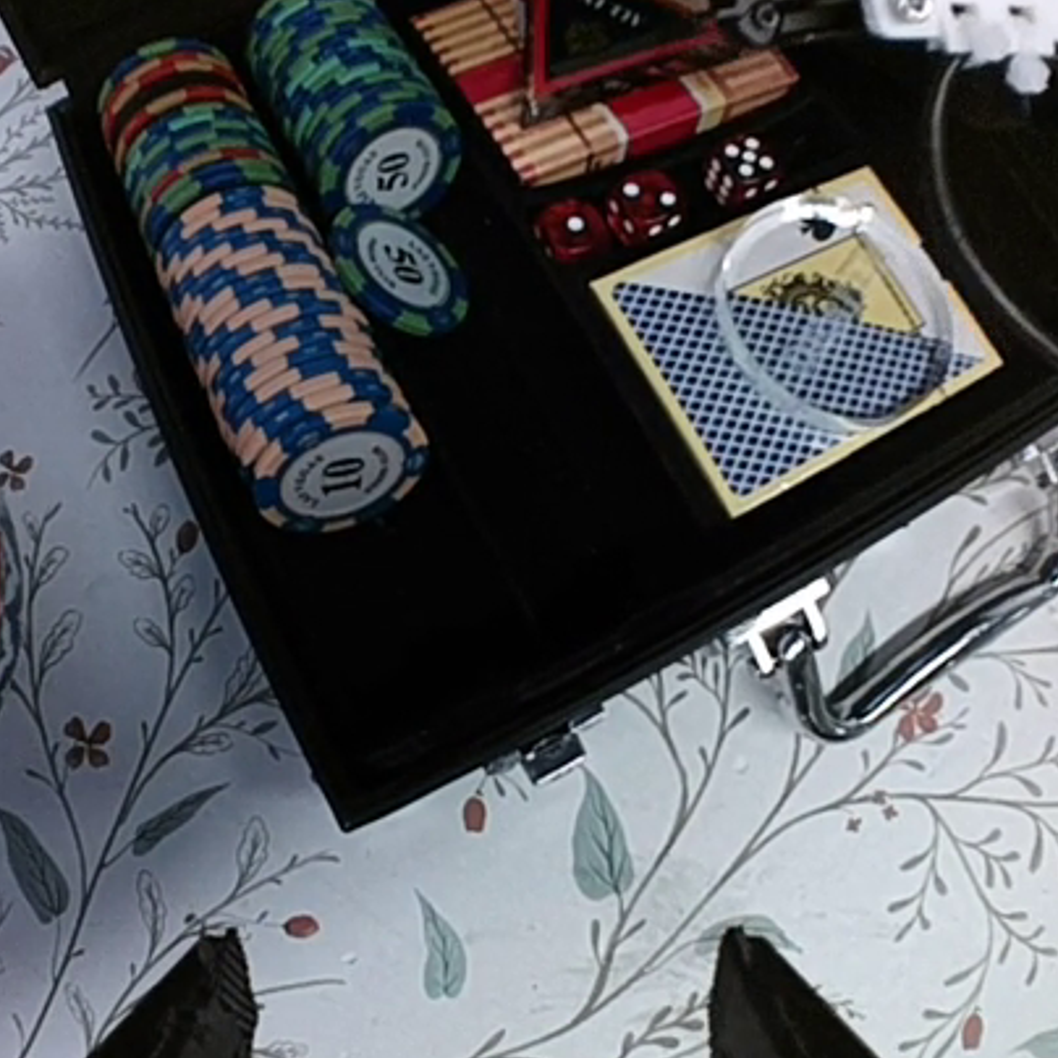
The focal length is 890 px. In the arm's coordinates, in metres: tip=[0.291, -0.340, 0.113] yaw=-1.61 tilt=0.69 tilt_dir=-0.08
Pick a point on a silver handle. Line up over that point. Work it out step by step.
Silver handle: at (786, 635)
Where the gripper would land: (468, 864)
Gap right in the picture ≈ 0.068 m
Gap up in the picture ≈ 0.051 m
Picture right, in the arm's axes = (cos(yaw), sin(yaw)) = (cos(-1.61), sin(-1.61)) = (-0.039, -0.999)
Picture up, in the arm's axes = (-sin(yaw), cos(yaw)) = (0.999, -0.039)
Move = gap right * picture right + gap up * picture up = 0.068 * (-0.039, -0.999) + 0.051 * (0.999, -0.039) = (0.048, -0.070) m
Target = tip + move = (0.291, -0.340) + (0.048, -0.070) = (0.339, -0.410) m
Length of the move = sqrt(0.048^2 + (-0.070)^2) = 0.085 m
Lined up before moving (within 0.02 m)? 0.085 >= 0.02, so no
